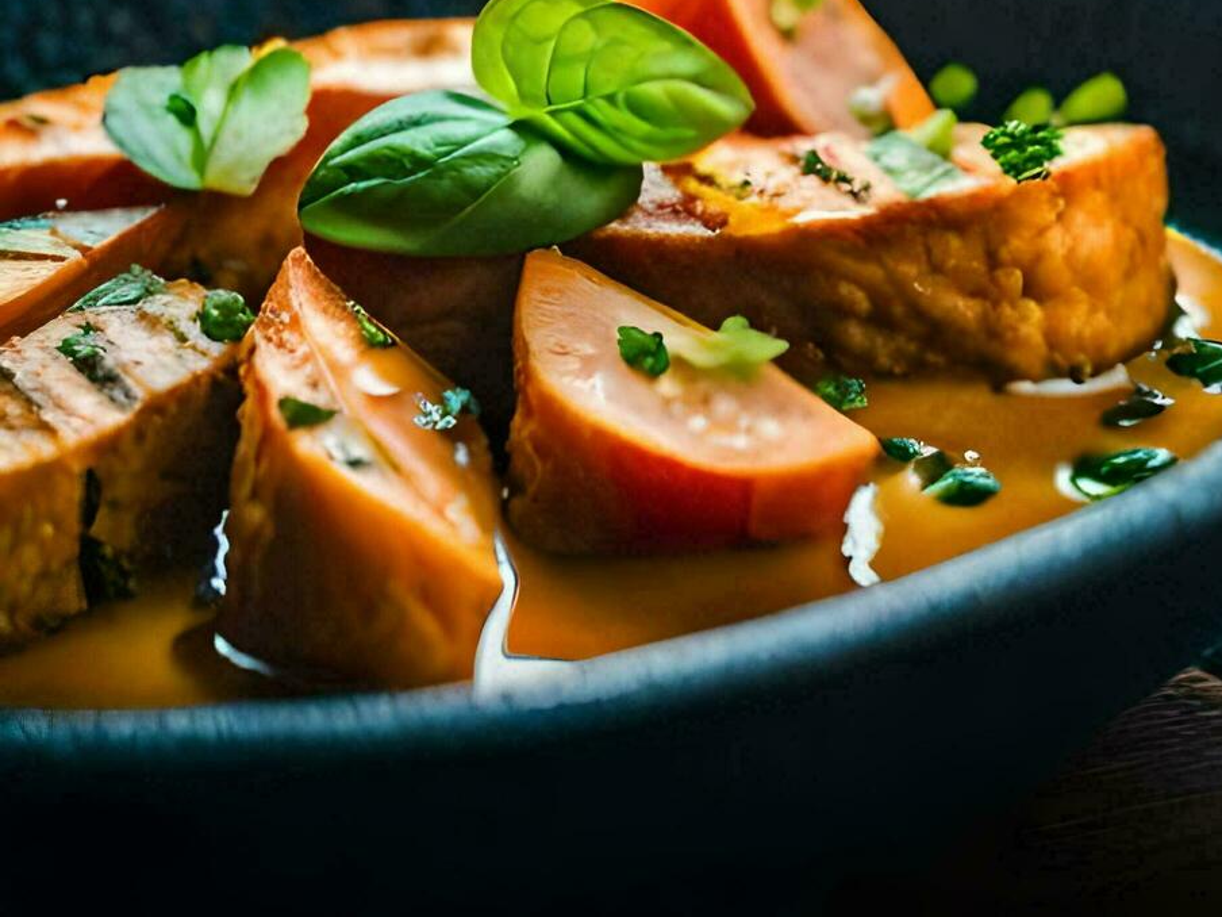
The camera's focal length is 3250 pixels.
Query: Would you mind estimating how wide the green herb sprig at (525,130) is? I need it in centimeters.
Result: I'd put it at 2.8 cm.
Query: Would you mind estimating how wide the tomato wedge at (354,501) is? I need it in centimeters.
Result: I'd put it at 3.0 cm.
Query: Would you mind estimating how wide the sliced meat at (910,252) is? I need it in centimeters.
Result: I'd put it at 3.1 cm.
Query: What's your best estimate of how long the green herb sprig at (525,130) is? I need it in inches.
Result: 2.1 in, roughly.
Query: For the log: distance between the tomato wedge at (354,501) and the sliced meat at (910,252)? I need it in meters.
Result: Somewhere around 0.079 m.
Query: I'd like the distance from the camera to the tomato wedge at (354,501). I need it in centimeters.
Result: It's roughly 34.8 cm from the lens.
